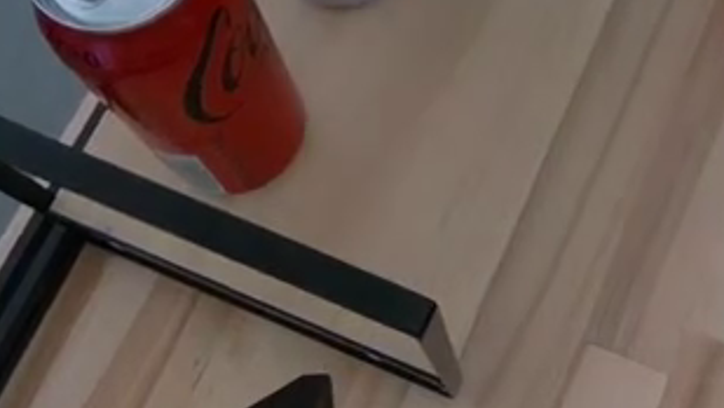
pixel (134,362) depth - 38.4 centimeters
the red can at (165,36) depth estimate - 24.8 centimeters
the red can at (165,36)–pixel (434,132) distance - 14.0 centimeters
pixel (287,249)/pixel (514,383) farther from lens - pixel (514,383)
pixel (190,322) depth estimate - 38.6 centimeters
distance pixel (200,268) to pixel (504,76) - 16.4 centimeters
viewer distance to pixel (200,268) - 35.6 centimeters
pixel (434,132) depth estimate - 35.2 centimeters
